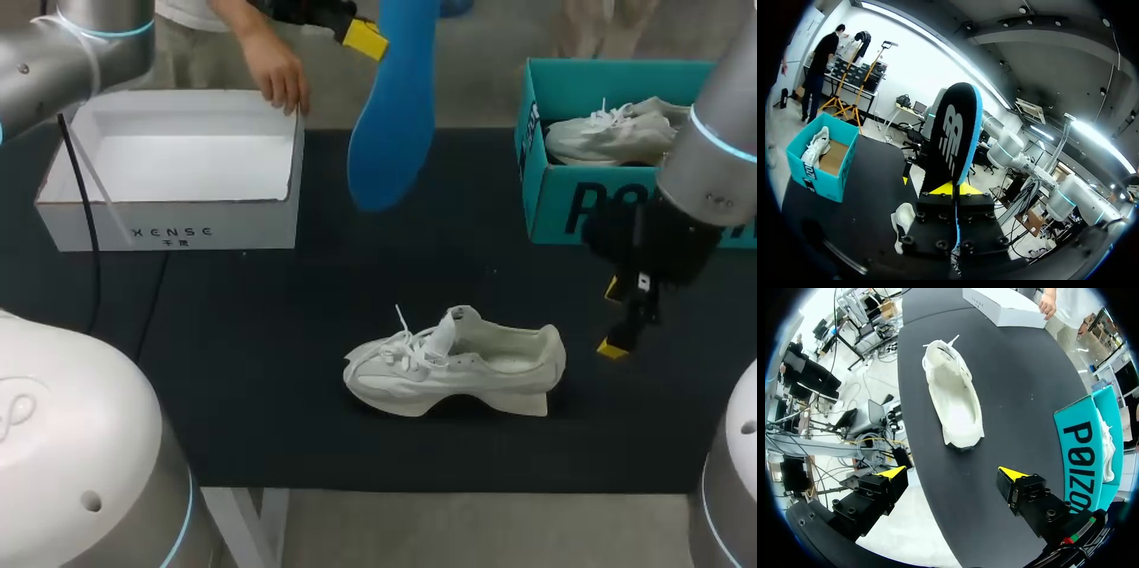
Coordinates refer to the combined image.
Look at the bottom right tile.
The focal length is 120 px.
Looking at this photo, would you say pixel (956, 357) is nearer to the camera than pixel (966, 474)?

yes

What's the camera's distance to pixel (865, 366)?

approximately 135 cm

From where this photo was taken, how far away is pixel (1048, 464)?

approximately 25 cm

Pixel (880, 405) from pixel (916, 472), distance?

approximately 69 cm

